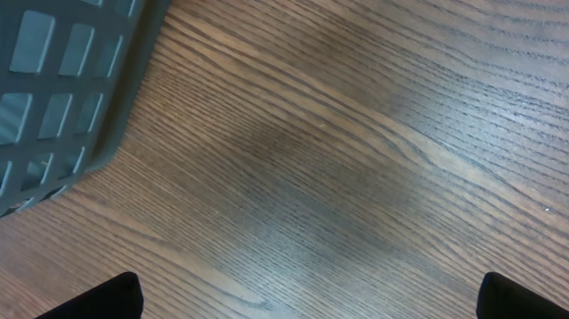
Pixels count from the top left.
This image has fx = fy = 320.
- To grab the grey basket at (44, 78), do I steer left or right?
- Left.
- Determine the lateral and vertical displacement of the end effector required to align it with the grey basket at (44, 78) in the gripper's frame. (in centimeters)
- Move 11.8 centimeters to the left and 5.0 centimeters up.
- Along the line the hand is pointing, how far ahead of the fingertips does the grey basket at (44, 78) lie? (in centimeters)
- Looks like 7.8 centimeters.
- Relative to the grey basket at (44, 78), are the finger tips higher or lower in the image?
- In the image, the finger tips appear lower than the grey basket at (44, 78).
